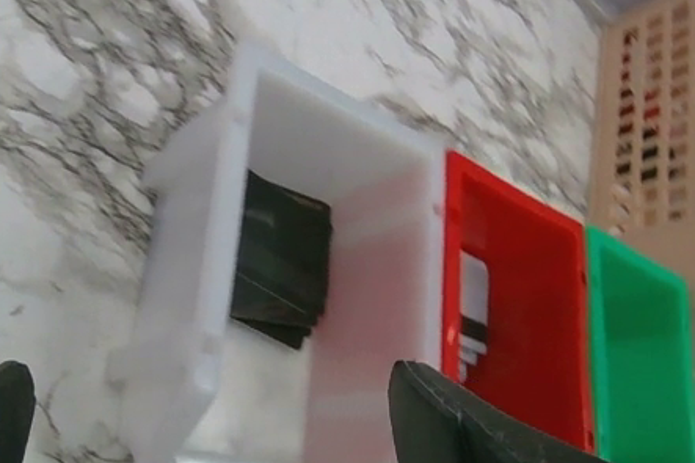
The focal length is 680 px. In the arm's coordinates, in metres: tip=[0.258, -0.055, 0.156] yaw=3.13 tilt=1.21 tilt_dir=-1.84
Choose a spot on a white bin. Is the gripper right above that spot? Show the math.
White bin: at (256, 432)
Where the gripper would land: (15, 418)
Offset right in the image ≈ 0.116 m
Offset up in the image ≈ -0.002 m
Image right, in the arm's axes = (cos(yaw), sin(yaw)) = (cos(3.13), sin(3.13)) = (-1.000, 0.012)
Image up, in the arm's axes = (-sin(yaw), cos(yaw)) = (-0.012, -1.000)
Move = offset right · image right + offset up · image up = 0.116 · (-1.000, 0.012) + (-0.002) · (-0.012, -1.000) = (-0.116, 0.003) m
Target = tip + move = (0.258, -0.055) + (-0.116, 0.003) = (0.142, -0.052) m
Length of the move = √((-0.116)² + 0.003²) = 0.116 m
Lined up (within 0.02 m)? 0.116 ≥ 0.02, so no
